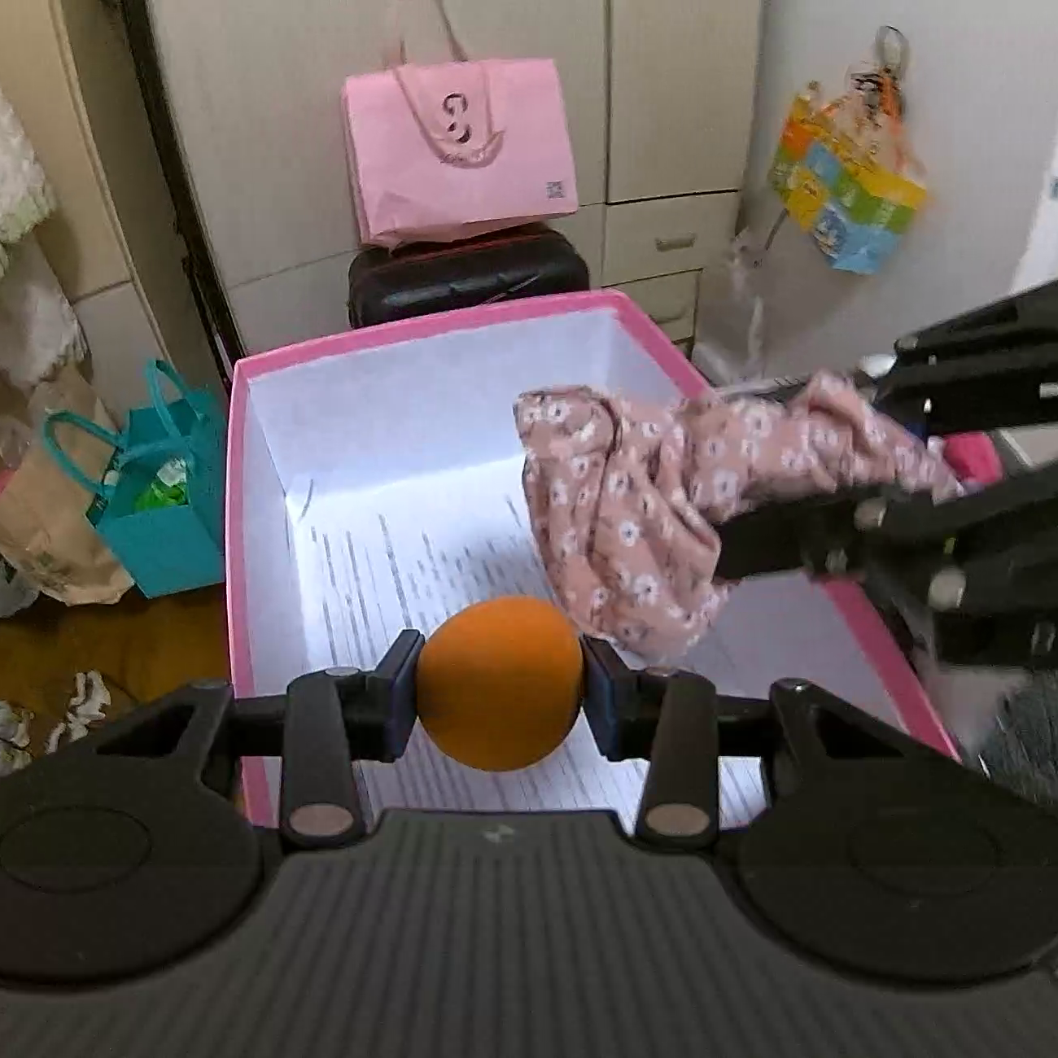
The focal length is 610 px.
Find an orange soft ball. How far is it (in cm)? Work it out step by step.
Pixel: (498, 677)
Opposite edges: (417, 684), (579, 684)
Apparent size = 579 - 417 = 162 px
True size: about 3.5 cm
Distance from the camera = focal length * true size / apparent size = 610 * 3.5 / 162 = 13.2 cm
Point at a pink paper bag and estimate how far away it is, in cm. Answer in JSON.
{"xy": [453, 148], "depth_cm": 74.9}
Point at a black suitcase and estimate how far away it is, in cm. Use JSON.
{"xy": [521, 262], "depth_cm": 83.6}
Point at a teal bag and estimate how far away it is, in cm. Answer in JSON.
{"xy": [172, 548], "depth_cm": 80.6}
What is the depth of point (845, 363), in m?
0.991
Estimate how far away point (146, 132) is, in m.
0.847
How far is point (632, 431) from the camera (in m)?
0.134
